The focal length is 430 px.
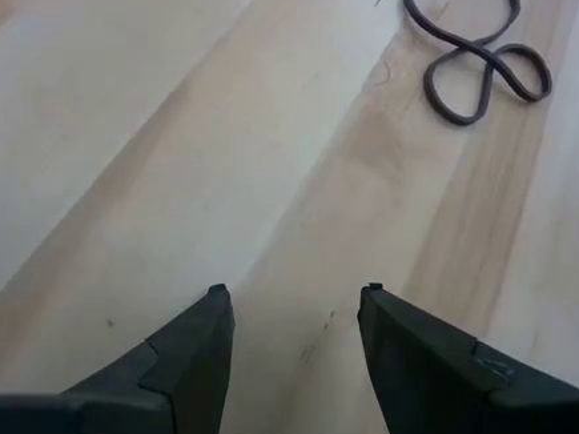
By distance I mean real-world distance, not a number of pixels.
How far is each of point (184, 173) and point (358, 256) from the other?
0.057 metres

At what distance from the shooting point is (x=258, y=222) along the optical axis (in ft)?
0.397

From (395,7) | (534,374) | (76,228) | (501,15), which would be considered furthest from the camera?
(501,15)

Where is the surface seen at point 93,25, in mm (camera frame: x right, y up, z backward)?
(-55, 53, -117)

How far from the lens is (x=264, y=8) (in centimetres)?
14.3

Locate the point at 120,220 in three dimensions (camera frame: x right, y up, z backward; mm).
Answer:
(-43, -1, -106)

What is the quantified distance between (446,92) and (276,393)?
0.125m

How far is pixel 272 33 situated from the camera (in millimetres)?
141

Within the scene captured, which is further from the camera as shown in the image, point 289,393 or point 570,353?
point 570,353

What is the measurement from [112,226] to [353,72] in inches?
3.76

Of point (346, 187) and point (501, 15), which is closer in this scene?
point (346, 187)

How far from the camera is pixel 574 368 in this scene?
0.506 ft

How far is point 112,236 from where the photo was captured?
10.4cm

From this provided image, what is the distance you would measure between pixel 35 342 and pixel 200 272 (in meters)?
0.041

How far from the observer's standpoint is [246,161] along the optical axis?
12.5 centimetres

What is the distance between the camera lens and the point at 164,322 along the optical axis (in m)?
0.104

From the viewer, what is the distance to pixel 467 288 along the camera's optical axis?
0.145 metres

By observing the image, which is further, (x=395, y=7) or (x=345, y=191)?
(x=395, y=7)

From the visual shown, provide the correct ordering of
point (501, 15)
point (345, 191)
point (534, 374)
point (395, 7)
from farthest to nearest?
point (501, 15)
point (395, 7)
point (345, 191)
point (534, 374)

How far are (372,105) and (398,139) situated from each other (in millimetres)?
15

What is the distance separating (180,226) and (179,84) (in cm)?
4.2

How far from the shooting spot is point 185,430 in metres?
0.063

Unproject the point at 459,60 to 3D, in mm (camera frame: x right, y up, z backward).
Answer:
(66, 61, -175)
